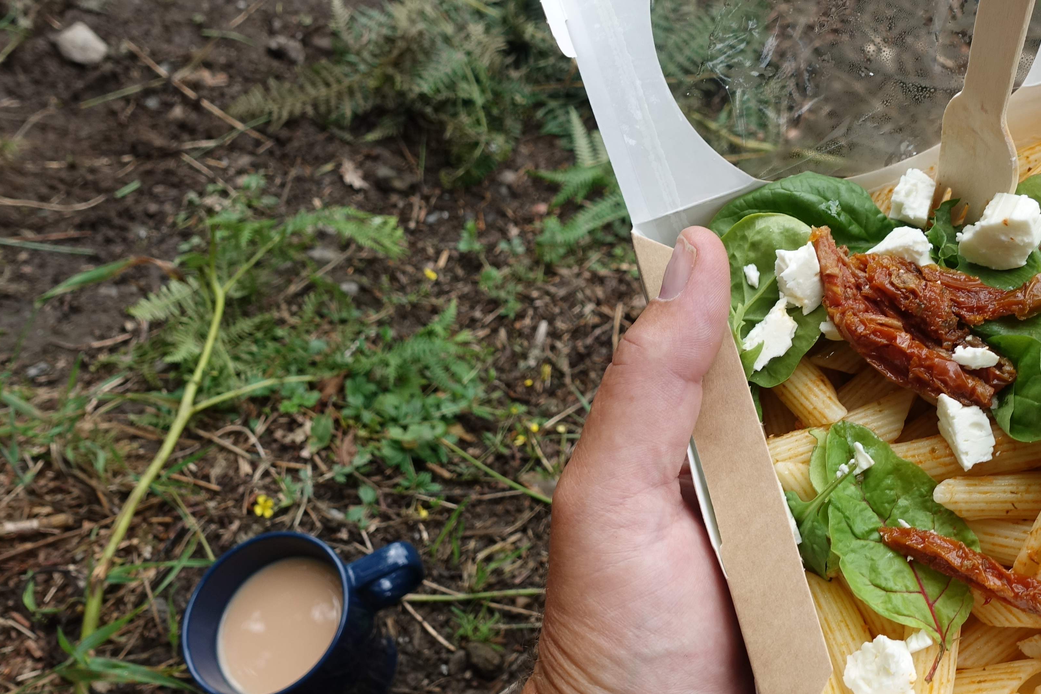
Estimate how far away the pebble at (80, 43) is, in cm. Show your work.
Opposite edges: (62, 28), (98, 63)
True span ~ 4.0 cm
Apparent span = sqrt((98 - 62)**2 + (63 - 28)**2) = 50 px
Focal length ~ 1180 px
Distance from the camera = focal length * true span / apparent span = 1180 * 4.0 / 50 = 94.4 cm
